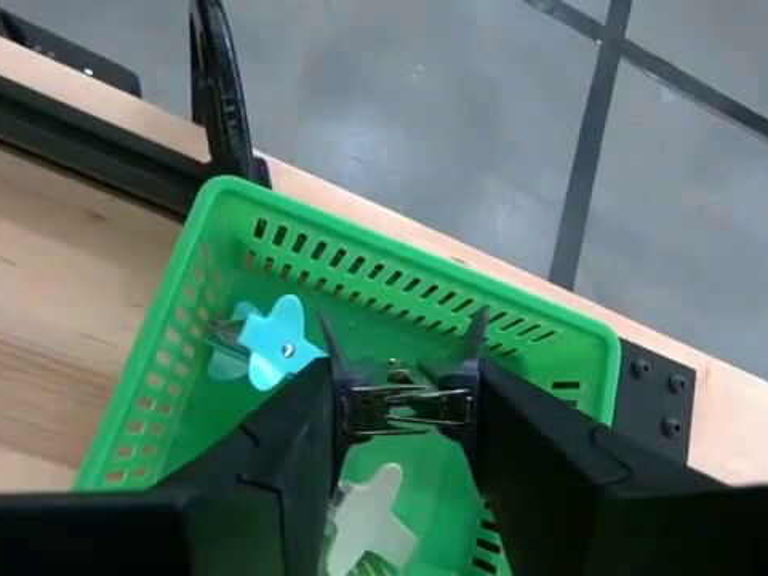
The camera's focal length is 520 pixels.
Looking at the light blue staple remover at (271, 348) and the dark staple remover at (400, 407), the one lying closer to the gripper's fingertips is the dark staple remover.
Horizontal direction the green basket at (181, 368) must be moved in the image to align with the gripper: right.
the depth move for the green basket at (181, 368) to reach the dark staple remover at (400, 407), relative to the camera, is closer
